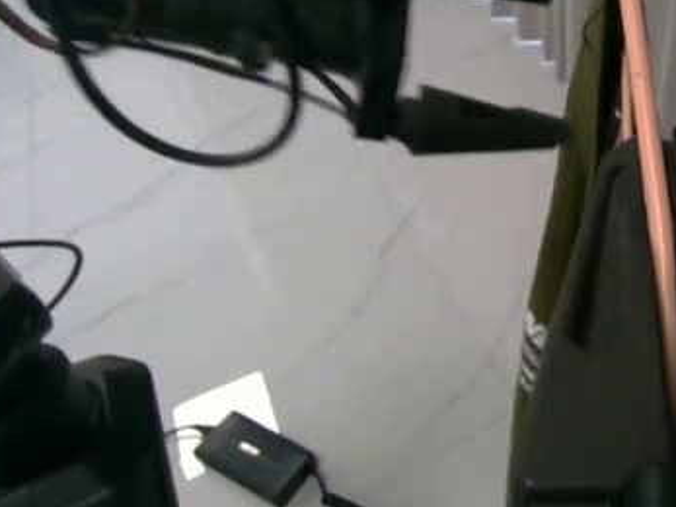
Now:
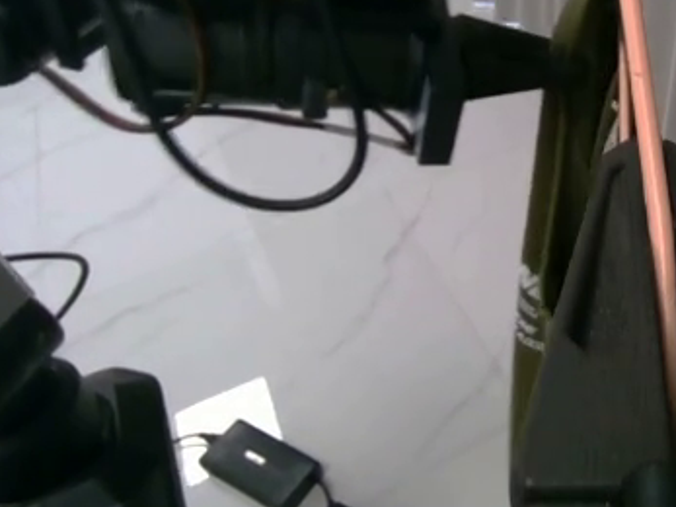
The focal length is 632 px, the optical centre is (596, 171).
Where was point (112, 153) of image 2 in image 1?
[107, 149]
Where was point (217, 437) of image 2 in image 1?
[211, 429]
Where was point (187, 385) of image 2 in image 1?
[181, 378]
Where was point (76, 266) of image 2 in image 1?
[70, 254]
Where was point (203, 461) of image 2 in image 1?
[197, 452]
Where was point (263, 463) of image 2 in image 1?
[258, 454]
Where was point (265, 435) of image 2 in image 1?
[260, 427]
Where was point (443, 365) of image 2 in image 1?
[438, 358]
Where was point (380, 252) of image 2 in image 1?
[376, 245]
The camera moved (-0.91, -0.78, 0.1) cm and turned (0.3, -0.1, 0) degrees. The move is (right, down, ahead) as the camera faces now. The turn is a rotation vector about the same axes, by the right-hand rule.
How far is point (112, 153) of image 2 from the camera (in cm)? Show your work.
In image 1: (107, 149)
Lens distortion: too large to triangulate
Depth ≈ 186.8 cm
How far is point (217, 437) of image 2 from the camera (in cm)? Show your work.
In image 1: (211, 429)
Lens distortion: small
With the camera's turn undone = (211, 429) rotated by (-0.3, 0.1, 0) degrees = (212, 433)
Parallax in x = 212 - 217 = -5 px, too small to triangulate
Depth ≈ 119.7 cm
